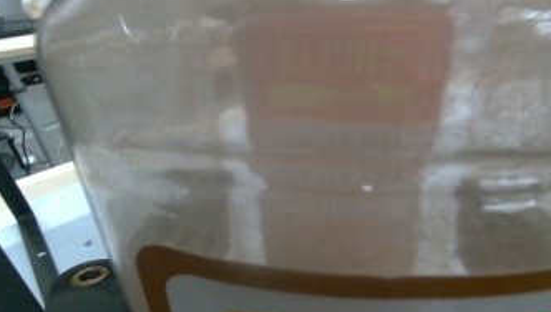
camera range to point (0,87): 219.2 cm.
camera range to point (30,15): 134.7 cm.
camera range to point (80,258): 25.2 cm.
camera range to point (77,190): 32.7 cm.
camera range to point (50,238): 27.3 cm.
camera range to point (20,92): 134.7 cm.
